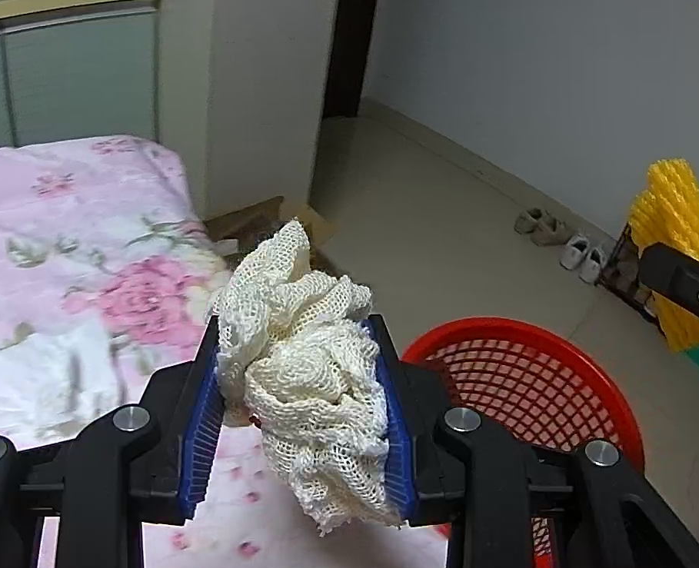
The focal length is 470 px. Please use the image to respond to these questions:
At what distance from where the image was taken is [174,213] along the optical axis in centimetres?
37.7

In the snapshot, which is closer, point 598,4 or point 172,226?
point 172,226

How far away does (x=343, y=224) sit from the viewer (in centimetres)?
159.8

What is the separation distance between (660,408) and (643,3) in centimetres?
134.5

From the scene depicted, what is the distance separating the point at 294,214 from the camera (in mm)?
1210

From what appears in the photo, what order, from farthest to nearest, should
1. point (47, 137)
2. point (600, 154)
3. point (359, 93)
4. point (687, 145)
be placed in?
point (359, 93) > point (600, 154) > point (687, 145) > point (47, 137)

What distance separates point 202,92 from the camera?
88.3 cm

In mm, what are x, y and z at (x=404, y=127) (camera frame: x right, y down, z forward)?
(290, -777, 2282)

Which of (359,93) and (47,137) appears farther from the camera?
(359,93)

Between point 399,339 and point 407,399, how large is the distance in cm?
117.7

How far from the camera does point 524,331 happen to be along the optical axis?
368 mm

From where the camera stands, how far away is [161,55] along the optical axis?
3.184 ft

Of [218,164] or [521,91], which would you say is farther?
[521,91]

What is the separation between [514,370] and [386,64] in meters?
2.178

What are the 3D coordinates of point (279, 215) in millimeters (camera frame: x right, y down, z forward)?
(-180, -176, 1208)

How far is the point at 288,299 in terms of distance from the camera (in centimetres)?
10.4

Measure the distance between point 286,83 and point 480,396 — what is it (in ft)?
2.728

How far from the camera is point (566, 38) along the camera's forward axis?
59.77 inches

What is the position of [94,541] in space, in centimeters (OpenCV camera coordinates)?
(-3.1, 3.5, 4.8)

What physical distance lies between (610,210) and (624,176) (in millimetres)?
157

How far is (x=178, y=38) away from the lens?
883 mm

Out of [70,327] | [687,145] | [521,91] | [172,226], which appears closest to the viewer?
[70,327]

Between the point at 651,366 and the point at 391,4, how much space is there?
194.3cm
